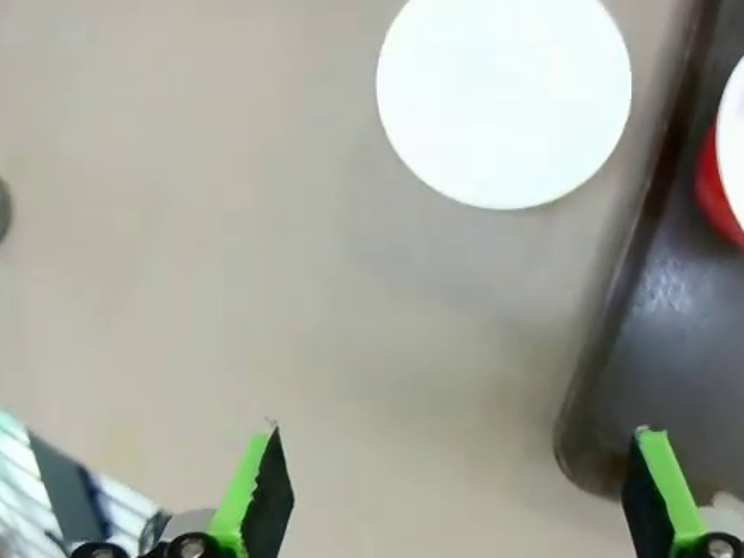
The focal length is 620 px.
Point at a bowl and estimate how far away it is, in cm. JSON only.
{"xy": [504, 84], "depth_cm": 26.3}
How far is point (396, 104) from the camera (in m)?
0.266
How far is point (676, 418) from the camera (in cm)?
30.7
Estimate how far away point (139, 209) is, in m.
0.335
